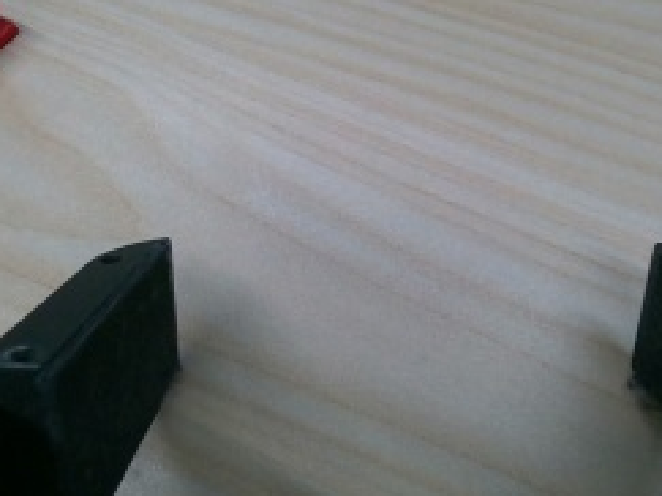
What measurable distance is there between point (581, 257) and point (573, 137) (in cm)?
2.9

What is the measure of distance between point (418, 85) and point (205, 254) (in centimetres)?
6.0

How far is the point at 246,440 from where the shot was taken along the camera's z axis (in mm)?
97

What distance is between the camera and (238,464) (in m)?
0.096

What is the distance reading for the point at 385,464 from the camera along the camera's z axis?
0.095 metres

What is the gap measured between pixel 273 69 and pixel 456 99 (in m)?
0.042

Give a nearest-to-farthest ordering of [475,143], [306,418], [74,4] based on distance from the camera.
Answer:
[306,418], [475,143], [74,4]

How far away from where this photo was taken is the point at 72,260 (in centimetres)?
11.3

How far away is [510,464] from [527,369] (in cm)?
1.6

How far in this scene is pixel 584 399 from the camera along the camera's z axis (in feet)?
0.325

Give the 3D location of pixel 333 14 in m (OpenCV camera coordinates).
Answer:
(0.001, -0.057, 0.142)

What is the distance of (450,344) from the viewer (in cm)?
10.4

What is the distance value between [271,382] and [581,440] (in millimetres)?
52

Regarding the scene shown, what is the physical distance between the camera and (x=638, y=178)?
11.9cm

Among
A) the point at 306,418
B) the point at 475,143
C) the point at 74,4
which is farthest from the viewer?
the point at 74,4

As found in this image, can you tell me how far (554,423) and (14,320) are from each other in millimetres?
95

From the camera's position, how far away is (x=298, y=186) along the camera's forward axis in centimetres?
12.0

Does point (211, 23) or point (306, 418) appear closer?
point (306, 418)

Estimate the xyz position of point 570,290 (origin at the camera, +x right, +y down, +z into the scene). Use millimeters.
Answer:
(44, 8, 108)

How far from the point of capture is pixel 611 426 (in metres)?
0.097

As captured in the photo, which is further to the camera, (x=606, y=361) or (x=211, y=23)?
(x=211, y=23)

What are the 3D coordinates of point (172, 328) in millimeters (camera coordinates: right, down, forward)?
(-25, 13, 96)

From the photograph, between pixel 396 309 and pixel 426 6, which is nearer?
pixel 396 309
